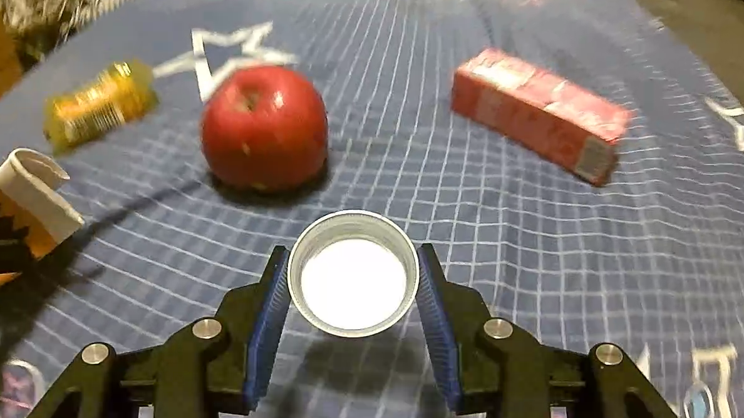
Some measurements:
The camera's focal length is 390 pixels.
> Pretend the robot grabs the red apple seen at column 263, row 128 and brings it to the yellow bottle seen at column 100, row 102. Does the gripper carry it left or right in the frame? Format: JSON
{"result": "left"}
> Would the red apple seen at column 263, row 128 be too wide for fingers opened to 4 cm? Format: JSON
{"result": true}
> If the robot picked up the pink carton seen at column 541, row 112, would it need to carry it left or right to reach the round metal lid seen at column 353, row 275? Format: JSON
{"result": "left"}
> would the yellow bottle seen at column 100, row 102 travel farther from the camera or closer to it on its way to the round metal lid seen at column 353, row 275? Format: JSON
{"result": "closer"}
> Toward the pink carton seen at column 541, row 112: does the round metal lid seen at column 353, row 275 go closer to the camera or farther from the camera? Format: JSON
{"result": "farther"}
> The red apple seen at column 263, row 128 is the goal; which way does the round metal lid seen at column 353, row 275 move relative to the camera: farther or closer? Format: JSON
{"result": "farther"}
